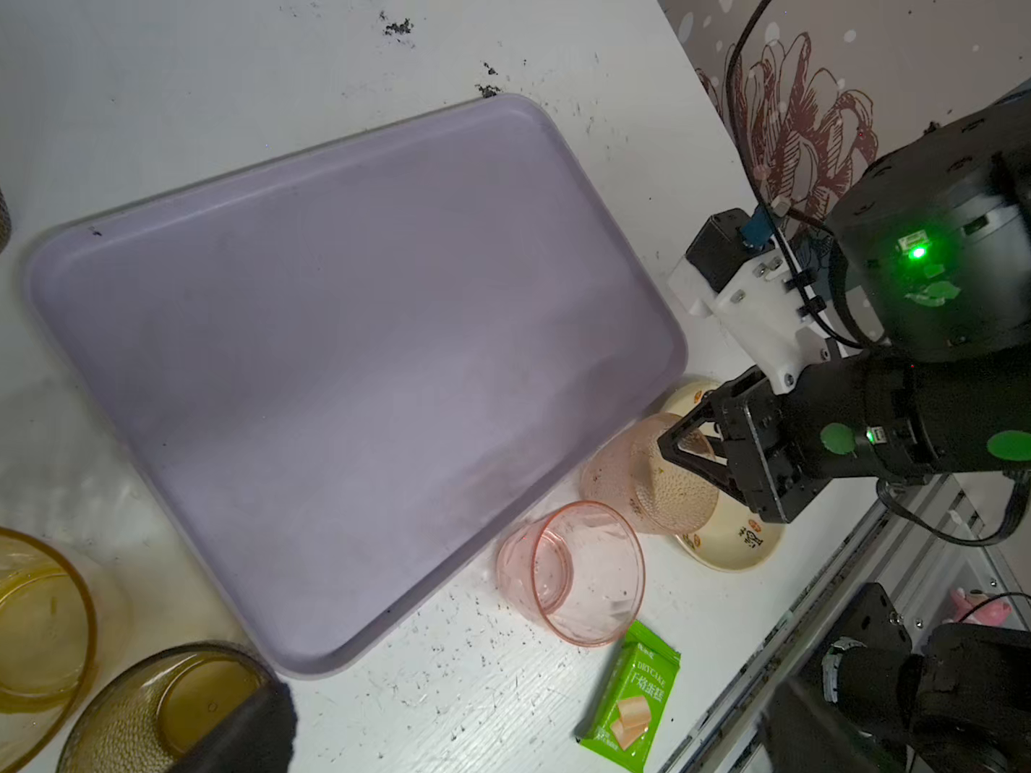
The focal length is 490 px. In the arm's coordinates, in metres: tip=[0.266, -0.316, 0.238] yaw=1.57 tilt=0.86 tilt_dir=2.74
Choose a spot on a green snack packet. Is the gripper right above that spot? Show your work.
Green snack packet: at (634, 698)
Spot straight below the gripper: (368, 627)
Gap right in the image ≈ 0.176 m
Gap up in the image ≈ -0.049 m
Image right, in the arm's axes = (cos(yaw), sin(yaw)) = (cos(1.57), sin(1.57)) = (0.001, 1.000)
Image up, in the arm's axes = (-sin(yaw), cos(yaw)) = (-1.000, 0.001)
Move = gap right × image right + gap up × image up = 0.176 × (0.001, 1.000) + (-0.049) × (-1.000, 0.001) = (0.049, 0.176) m
Target = tip + move = (0.266, -0.316) + (0.049, 0.176) = (0.315, -0.140) m
Length of the move = √(0.049² + 0.176²) = 0.183 m
Lined up (within 0.02 m)? 0.183 ≥ 0.02, so no
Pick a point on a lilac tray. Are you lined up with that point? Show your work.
Lilac tray: at (348, 360)
Spot straight below the gripper: (368, 627)
Gap right in the image ≈ -0.026 m
Gap up in the image ≈ 0.152 m
Image right, in the arm's axes = (cos(yaw), sin(yaw)) = (cos(1.57), sin(1.57)) = (0.001, 1.000)
Image up, in the arm's axes = (-sin(yaw), cos(yaw)) = (-1.000, 0.001)
Move = gap right × image right + gap up × image up = -0.026 × (0.001, 1.000) + 0.152 × (-1.000, 0.001) = (-0.152, -0.026) m
Target = tip + move = (0.266, -0.316) + (-0.152, -0.026) = (0.114, -0.342) m
Length of the move = √((-0.152)² + (-0.026)²) = 0.154 m
Lined up (within 0.02 m)? 0.154 ≥ 0.02, so no
